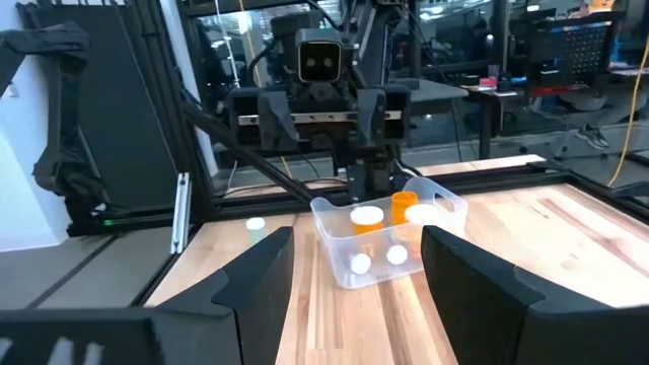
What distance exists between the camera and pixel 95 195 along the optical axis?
66.3 centimetres

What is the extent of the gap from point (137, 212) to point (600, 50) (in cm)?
261.4

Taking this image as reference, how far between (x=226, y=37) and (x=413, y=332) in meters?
3.65

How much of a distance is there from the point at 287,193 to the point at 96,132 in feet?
7.57

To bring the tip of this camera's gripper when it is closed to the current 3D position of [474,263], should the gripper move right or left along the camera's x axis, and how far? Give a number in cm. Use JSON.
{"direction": "right", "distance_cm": 2.2}

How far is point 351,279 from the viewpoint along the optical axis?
414mm

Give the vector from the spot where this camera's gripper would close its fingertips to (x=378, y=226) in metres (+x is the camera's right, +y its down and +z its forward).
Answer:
(0.053, 0.041, 0.334)

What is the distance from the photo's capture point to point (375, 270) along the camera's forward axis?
1.364ft

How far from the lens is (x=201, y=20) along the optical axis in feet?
10.89

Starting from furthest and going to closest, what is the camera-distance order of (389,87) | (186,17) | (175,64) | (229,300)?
(186,17), (175,64), (389,87), (229,300)

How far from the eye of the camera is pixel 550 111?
9.869 feet

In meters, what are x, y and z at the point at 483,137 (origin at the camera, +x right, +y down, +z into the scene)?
(1.217, -0.363, 2.627)

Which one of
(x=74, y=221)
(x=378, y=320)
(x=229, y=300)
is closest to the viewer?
(x=229, y=300)

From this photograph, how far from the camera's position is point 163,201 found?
2.409 feet

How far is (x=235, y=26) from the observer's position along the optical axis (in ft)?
11.01

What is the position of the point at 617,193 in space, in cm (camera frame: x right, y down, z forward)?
(46.5, 1.7, 52.9)

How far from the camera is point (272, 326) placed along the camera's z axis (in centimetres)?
8.1

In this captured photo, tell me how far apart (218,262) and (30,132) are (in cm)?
228.4

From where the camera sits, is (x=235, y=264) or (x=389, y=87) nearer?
(x=235, y=264)

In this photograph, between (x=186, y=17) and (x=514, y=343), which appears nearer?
(x=514, y=343)

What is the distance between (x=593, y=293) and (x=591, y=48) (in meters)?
2.30

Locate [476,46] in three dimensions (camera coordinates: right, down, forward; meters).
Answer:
(1.503, -1.420, 3.393)

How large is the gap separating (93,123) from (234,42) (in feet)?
5.44

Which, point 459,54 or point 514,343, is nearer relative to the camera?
point 514,343

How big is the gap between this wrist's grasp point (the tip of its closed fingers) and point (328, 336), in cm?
28.7

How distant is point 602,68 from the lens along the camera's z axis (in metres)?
2.05

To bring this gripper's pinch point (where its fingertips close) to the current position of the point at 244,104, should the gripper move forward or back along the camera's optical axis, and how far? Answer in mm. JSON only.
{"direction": "forward", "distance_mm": 249}
